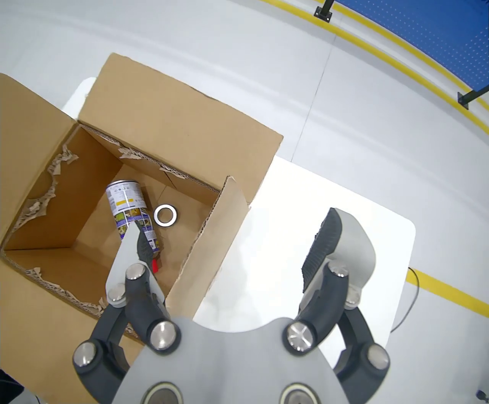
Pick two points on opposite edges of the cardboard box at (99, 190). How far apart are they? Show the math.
Real span ≈ 34.9 cm
Edge pixels: (50, 291), (159, 72)
Apparent span = √((159 - 50)² + (291 - 72)²) = 245 px
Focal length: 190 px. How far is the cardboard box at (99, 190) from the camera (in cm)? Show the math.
Depth = focal length · real span / apparent span = 190 · 34.9 / 245 = 27.1 cm
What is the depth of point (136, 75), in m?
0.272
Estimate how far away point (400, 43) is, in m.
1.353
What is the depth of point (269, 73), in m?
1.234
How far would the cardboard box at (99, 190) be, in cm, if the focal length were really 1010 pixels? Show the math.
Depth = focal length · real span / apparent span = 1010 · 34.9 / 245 = 143.9 cm
